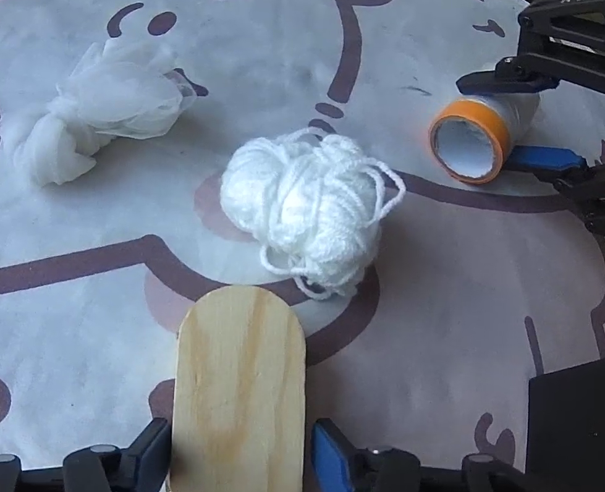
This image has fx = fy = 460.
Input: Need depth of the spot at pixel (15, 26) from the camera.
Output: 8.5 inches
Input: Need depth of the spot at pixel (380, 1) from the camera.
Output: 11.9 inches
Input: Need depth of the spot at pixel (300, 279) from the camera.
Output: 7.4 inches
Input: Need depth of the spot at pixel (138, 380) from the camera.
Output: 6.1 inches
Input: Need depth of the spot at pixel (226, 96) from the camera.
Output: 8.8 inches
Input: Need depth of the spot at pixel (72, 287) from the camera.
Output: 6.4 inches
